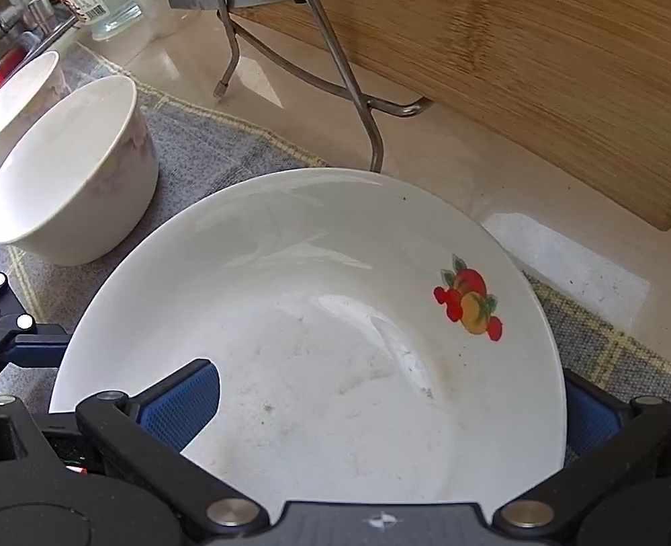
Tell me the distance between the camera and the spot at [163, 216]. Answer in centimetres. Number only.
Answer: 25.1
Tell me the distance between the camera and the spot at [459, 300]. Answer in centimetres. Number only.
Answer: 15.8
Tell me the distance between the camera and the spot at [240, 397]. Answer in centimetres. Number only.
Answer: 18.5
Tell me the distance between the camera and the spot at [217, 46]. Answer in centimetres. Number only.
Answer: 32.9
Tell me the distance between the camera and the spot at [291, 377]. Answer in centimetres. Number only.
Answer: 18.2
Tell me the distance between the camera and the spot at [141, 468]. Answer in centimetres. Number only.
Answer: 6.6
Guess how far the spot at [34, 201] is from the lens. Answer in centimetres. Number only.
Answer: 22.6
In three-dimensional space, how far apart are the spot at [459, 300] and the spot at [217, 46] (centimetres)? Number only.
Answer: 27.4
